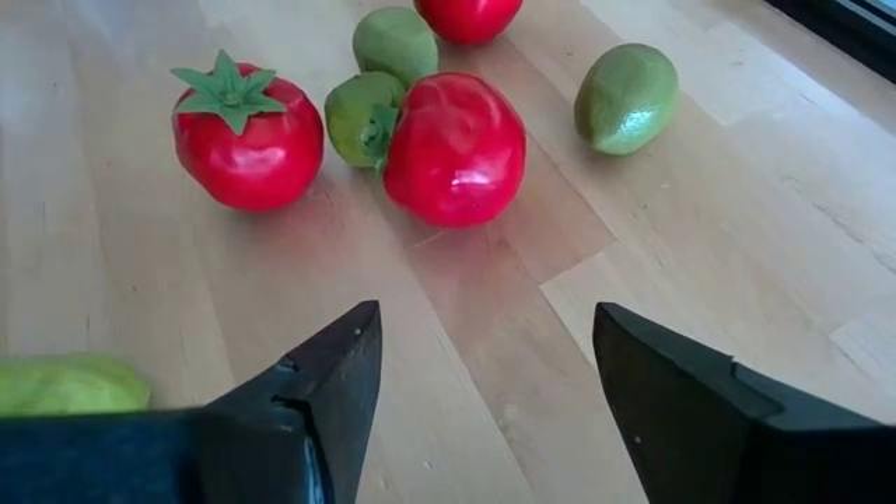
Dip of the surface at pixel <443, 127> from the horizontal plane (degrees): 20
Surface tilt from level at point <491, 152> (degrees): 43
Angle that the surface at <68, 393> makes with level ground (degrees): 22
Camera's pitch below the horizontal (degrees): 60
